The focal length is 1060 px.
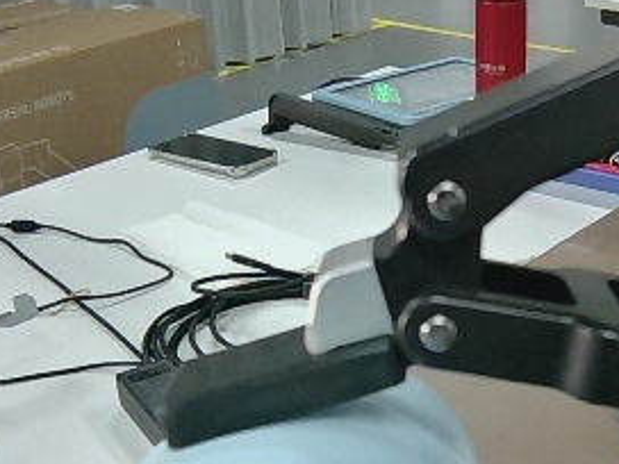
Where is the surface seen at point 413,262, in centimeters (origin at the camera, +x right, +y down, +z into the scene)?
(1.5, 0.4, 15.3)

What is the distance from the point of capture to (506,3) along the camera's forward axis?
4.109 feet

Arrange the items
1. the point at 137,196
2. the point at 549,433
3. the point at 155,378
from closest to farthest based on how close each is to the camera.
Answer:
the point at 549,433, the point at 155,378, the point at 137,196

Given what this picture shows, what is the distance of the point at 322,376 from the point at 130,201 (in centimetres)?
112.9

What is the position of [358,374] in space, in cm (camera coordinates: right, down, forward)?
(0.7, 2.1, 15.5)

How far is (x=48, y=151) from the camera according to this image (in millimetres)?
3008

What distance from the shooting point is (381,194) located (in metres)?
1.238

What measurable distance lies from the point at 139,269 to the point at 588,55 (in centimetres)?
96.7

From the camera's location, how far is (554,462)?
629mm

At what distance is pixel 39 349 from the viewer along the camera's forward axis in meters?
0.962

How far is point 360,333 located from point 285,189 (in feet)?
3.641

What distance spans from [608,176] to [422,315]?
1.090 m

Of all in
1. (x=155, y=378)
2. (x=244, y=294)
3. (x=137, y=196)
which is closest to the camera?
(x=155, y=378)

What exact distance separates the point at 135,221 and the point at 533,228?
441mm

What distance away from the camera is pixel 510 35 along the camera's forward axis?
1267mm

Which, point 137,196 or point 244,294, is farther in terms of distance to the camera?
point 137,196

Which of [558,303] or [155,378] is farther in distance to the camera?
[155,378]

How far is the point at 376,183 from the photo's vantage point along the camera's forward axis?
1.270 m

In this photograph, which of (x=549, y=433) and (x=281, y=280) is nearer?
(x=549, y=433)

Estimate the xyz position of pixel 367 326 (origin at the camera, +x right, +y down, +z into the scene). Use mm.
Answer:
(9, 14, 156)

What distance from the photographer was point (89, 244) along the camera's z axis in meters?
1.156

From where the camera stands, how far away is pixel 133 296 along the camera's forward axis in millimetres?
1043

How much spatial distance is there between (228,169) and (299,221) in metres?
0.176
